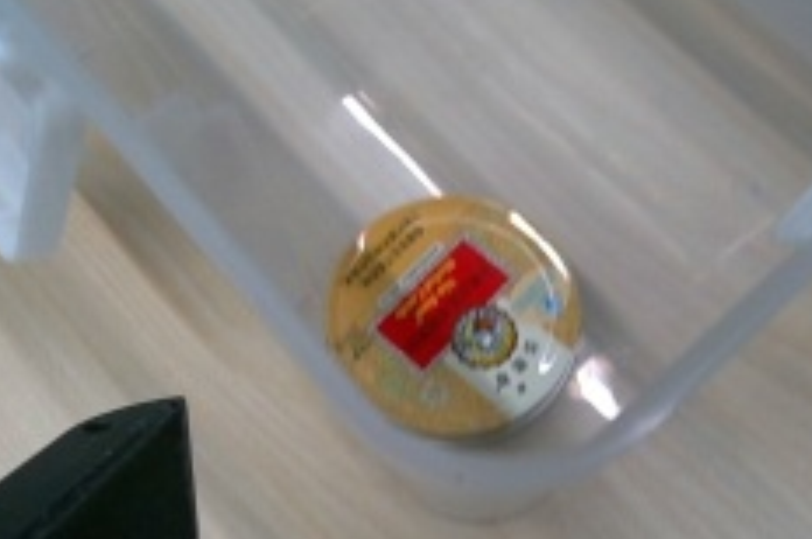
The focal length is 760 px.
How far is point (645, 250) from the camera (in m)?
0.246
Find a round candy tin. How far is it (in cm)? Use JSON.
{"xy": [453, 306], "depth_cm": 20.9}
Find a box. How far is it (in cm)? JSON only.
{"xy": [701, 103], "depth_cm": 26.4}
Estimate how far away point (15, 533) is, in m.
0.062
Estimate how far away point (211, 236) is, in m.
0.241
